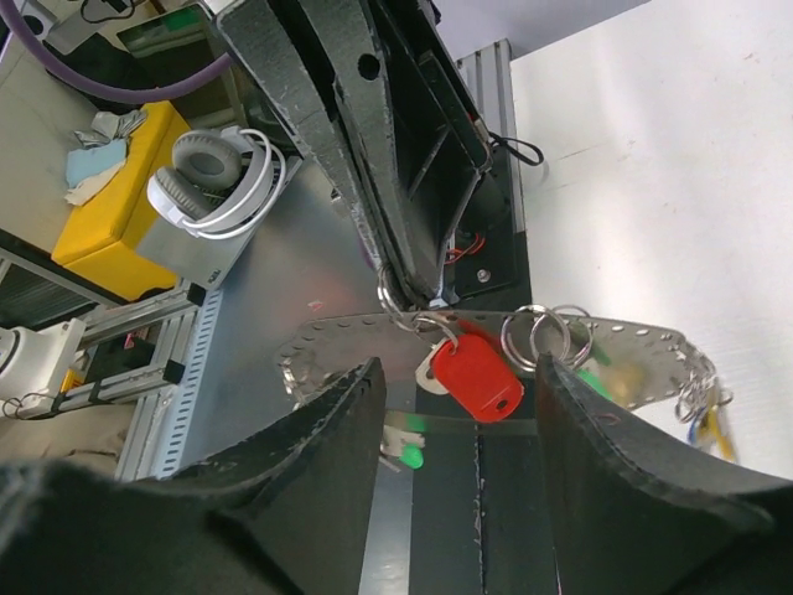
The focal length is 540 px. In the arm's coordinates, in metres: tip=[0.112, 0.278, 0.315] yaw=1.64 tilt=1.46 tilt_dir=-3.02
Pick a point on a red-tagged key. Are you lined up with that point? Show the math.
Red-tagged key: pixel (472, 371)
Going straight down, the gripper lands at: (655, 530)
Offset right in the picture: about -0.011 m
Offset up in the picture: about 0.013 m
Picture right, in the arm's axes = (cos(yaw), sin(yaw)) = (cos(1.64), sin(1.64)) = (-0.069, 0.998)
Picture up, in the arm's axes = (-sin(yaw), cos(yaw)) = (-0.998, -0.069)
Move = offset right * picture right + offset up * picture up = -0.011 * (-0.069, 0.998) + 0.013 * (-0.998, -0.069) = (-0.012, -0.012) m
Target = tip + move = (0.112, 0.278) + (-0.012, -0.012) = (0.100, 0.266) m
Length of the move = sqrt((-0.012)^2 + (-0.012)^2) = 0.017 m
Lined up (within 0.02 m)? 0.017 < 0.02, so yes
